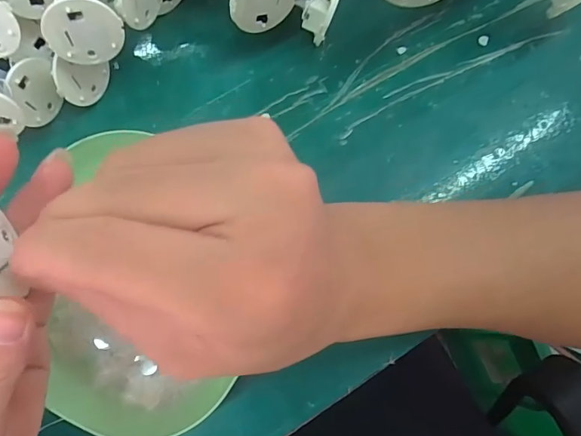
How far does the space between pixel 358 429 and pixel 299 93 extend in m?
0.320

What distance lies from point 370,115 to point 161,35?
14.5 centimetres

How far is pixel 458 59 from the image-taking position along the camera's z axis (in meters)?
0.283

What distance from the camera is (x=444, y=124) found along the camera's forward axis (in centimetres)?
27.0

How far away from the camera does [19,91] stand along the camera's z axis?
22.6 centimetres

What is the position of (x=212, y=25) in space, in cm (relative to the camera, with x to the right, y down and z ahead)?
(-5.3, -12.8, 27.9)

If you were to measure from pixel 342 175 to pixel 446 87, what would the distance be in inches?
3.54

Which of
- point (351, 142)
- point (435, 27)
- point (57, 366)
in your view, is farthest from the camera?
point (435, 27)

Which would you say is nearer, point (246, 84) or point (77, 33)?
point (77, 33)

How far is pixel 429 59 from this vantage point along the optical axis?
0.281 meters

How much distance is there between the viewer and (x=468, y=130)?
0.271 metres

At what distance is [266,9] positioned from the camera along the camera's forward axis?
242 millimetres

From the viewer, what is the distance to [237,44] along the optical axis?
10.86 inches

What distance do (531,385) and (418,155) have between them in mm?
284

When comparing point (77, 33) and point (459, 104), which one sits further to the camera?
point (459, 104)

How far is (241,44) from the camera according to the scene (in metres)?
0.276

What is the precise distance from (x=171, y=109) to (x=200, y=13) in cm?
6.9

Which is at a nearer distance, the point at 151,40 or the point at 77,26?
the point at 77,26

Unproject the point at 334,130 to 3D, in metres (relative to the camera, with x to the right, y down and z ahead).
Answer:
(0.026, -0.054, 0.265)

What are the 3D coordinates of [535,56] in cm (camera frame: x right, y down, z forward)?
(15.7, -10.4, 28.7)

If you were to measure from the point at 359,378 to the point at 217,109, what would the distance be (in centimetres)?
17.9

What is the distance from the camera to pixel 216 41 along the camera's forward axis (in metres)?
0.276

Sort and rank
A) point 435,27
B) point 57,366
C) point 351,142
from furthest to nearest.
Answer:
point 435,27 → point 351,142 → point 57,366
